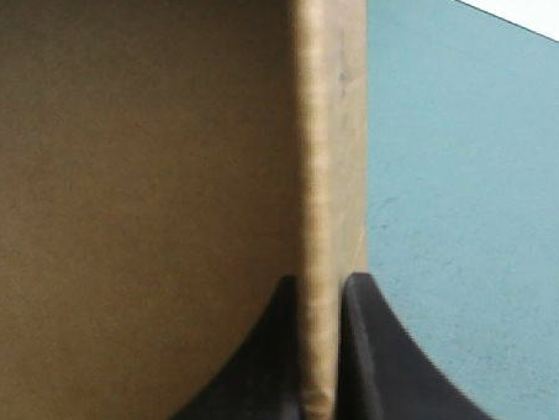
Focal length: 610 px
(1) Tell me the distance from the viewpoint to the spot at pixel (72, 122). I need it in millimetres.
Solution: 186 millimetres
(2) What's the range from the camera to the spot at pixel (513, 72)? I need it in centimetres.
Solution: 50.3 centimetres
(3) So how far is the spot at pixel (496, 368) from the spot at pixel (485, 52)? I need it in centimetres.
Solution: 26.3 centimetres
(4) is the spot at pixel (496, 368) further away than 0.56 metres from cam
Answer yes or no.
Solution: no
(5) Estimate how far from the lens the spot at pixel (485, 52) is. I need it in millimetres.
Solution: 508 millimetres
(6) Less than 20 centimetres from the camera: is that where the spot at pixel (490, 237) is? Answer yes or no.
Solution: no
